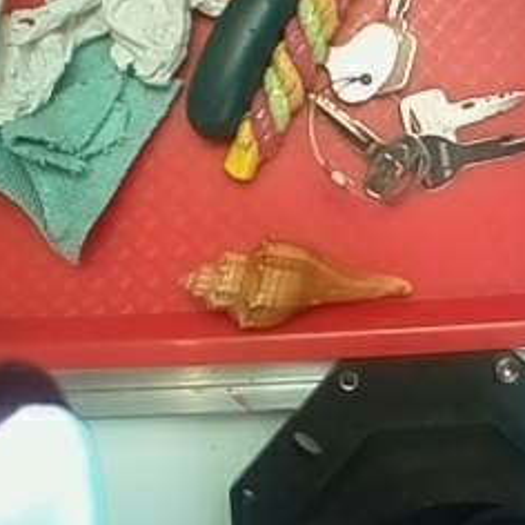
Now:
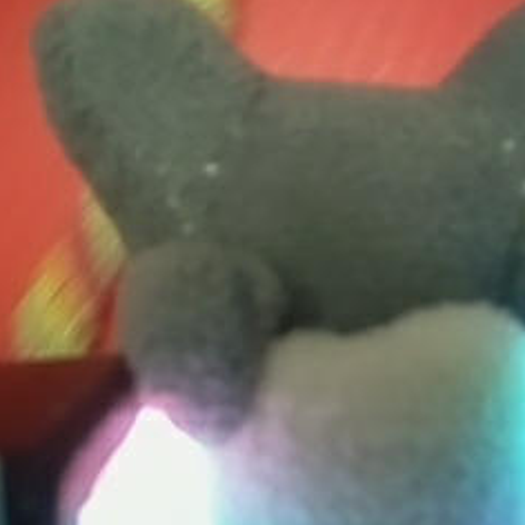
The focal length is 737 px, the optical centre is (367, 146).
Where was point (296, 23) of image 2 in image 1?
out of view
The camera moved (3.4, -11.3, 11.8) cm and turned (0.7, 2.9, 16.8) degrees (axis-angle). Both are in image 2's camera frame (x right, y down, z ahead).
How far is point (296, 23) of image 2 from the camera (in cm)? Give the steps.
Same point in image 1: out of view, so can't triangulate
Depth ≈ 20.0 cm
